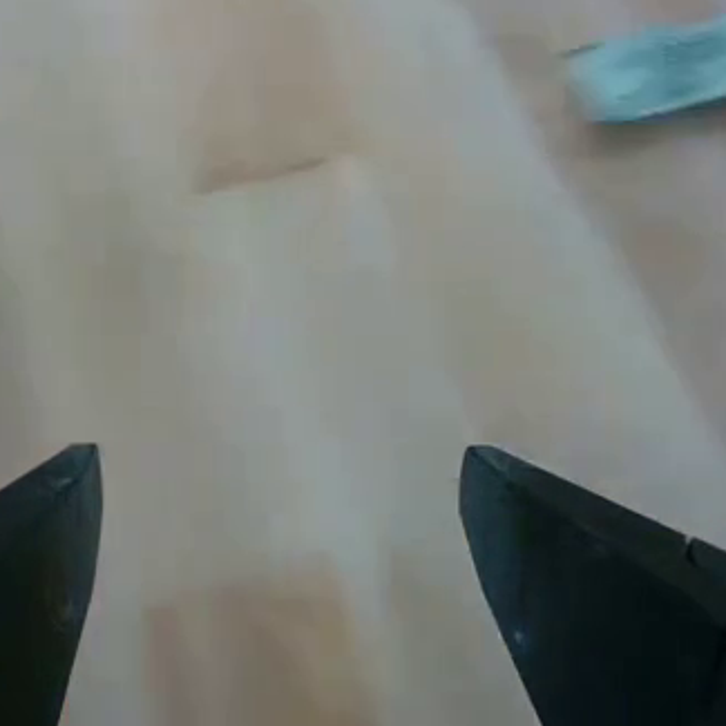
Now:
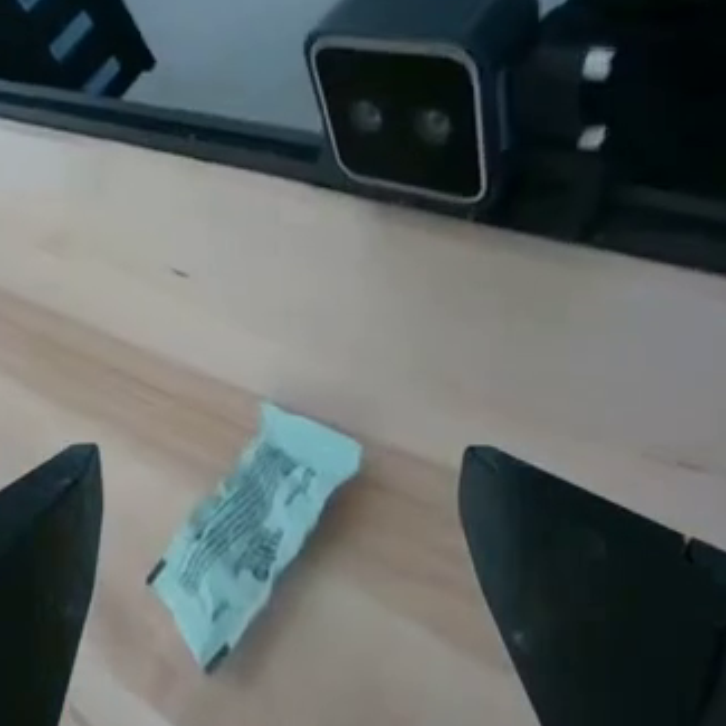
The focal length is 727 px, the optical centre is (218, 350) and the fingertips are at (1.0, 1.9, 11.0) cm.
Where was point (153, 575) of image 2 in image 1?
[578, 50]
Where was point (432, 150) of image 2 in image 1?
out of view
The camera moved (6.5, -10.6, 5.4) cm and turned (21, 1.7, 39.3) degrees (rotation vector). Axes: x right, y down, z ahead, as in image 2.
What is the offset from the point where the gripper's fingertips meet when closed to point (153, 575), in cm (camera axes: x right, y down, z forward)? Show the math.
Same point in image 1: (578, 50)
Lens distortion: small
Corrected for the turn = (578, 50) rotated by (-21, -1.7, -39.3) degrees = (358, 186)
Parallax in y = 186 - 575 = -389 px
Pixels from centre = 186 - 350 = -164 px
Depth = (focal length × move down - pixels from centre × move ahead) / parallax = (727 × (-10.6) - (-164) × 5.4) / (-389) = (-7706.2 - (-885.6)) / (-389) = -6820.6 / (-389) = 17.5 cm
Right of the camera = (x - centre x) × depth / focal length = (153 - 218) × 17.5 / 727 = -1.6 cm
Down from the camera = (y - centre y) × depth / focal length = (575 - 350) × 17.5 / 727 = 5.4 cm
Offset = (right, down, depth) - fingertips = (-1.6, 5.4, 17.5) - (1.0, 1.9, 11.0) = (-2.6, 3.5, 6.5) cm
Between the fingers? no
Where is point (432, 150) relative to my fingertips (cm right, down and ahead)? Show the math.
Same point in image 1: out of view, so can't triangulate
Depth by eye ≈ 17.4 cm
Right of the camera = (x - centre x) × depth / focal length = (432 - 218) × 17.4 / 727 = 5.1 cm
Down from the camera = (y - centre y) × depth / focal length = (150 - 350) × 17.4 / 727 = -4.8 cm
Offset = (right, down, depth) - fingertips = (5.1, -4.8, 17.4) - (1.0, 1.9, 11.0) = (4.1, -6.7, 6.4) cm
Between the fingers? no
